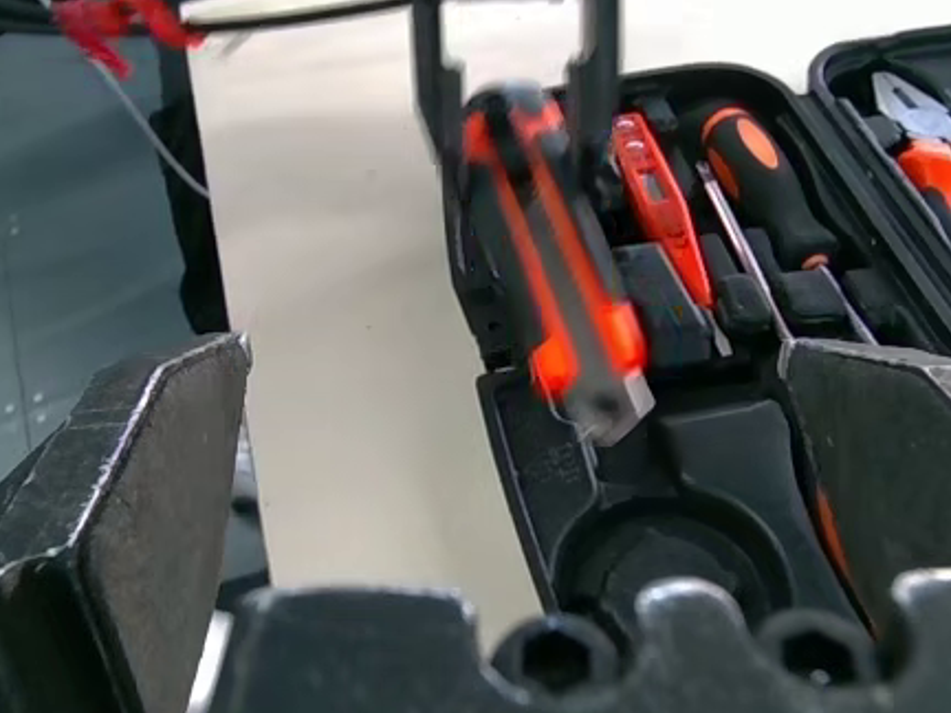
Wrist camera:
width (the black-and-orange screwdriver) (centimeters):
2.4
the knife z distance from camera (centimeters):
25.7
